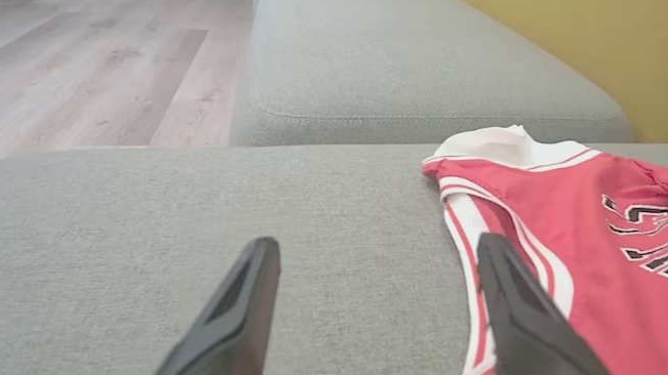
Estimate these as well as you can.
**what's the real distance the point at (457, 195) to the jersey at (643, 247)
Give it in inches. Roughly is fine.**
5 in

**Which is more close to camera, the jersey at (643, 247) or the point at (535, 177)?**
the jersey at (643, 247)

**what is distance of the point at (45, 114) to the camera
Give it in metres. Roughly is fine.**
1.44 m

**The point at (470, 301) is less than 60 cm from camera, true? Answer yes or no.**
yes

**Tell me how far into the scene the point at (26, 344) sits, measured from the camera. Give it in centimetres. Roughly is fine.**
25 cm

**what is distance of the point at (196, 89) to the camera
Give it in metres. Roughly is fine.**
1.66 m

